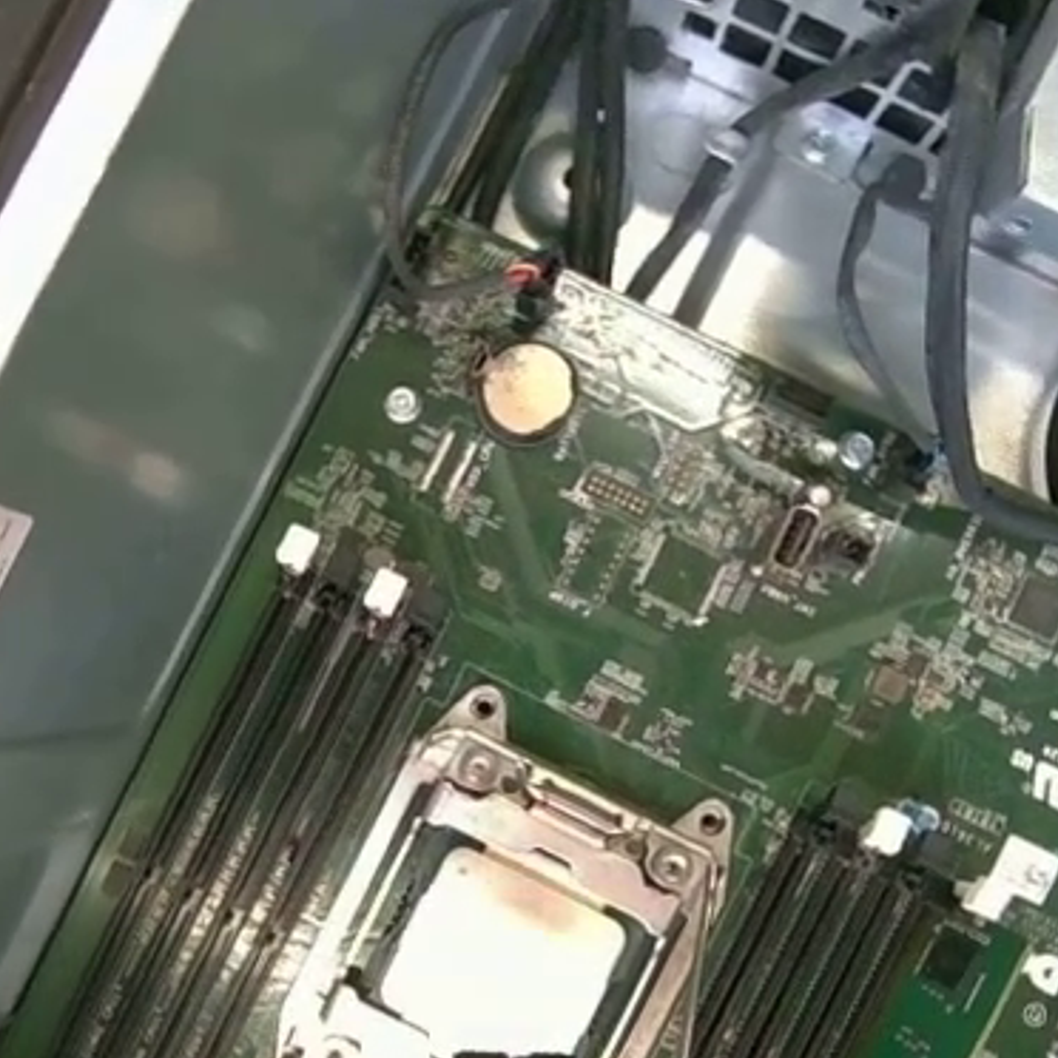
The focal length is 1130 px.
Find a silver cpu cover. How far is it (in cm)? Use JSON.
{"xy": [519, 914], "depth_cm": 24.0}
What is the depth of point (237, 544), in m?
0.248
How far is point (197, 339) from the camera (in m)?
0.175
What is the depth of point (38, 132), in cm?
10.3
